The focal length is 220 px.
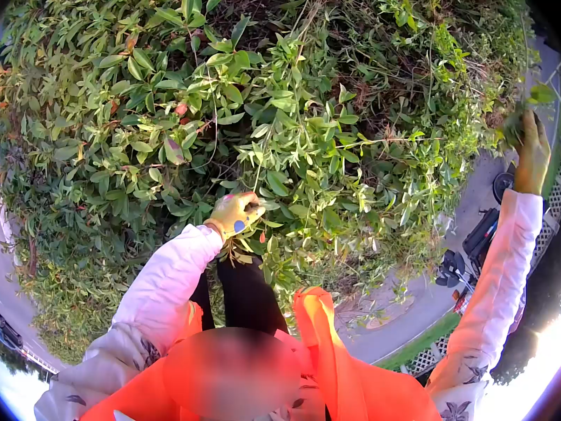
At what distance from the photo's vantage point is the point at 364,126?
0.799m

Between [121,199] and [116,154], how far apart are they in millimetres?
119

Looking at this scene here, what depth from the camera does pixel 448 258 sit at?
144.5 centimetres

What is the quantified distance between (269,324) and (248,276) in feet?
0.447

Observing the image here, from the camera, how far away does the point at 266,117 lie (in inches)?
17.32

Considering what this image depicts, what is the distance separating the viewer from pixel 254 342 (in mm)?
257

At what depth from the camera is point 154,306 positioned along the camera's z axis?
249 mm

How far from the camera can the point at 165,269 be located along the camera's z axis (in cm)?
30.1

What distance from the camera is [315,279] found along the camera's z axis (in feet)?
3.839

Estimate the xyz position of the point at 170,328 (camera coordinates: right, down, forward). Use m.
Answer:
(-0.164, 0.182, 0.261)

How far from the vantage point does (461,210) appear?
1360 millimetres

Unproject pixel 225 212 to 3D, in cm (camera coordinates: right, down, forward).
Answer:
(-10.7, 0.4, 40.7)

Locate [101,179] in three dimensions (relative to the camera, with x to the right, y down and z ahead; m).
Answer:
(-0.376, -0.064, 0.333)

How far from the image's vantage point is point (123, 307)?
0.743 feet

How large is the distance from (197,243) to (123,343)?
0.216 metres
